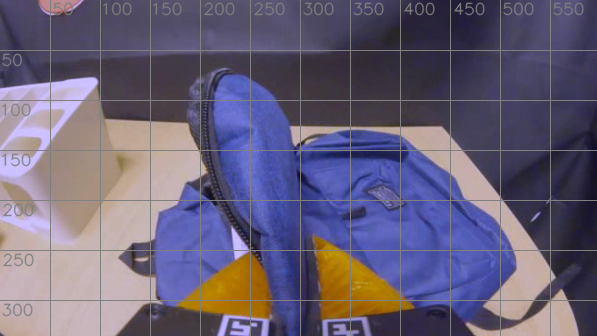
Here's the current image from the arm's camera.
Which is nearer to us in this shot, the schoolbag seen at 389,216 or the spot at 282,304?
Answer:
The spot at 282,304, it seems.
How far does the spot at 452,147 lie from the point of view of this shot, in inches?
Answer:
Estimated at 21.5 in.
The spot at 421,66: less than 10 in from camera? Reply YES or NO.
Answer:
NO.
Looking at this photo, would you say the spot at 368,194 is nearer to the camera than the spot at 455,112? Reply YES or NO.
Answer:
YES.
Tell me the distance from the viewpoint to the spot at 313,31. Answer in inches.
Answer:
19.6 in.
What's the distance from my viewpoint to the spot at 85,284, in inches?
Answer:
It's 10.9 in away.
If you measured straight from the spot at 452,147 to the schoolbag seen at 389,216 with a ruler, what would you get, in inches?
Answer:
I get 12.4 in.
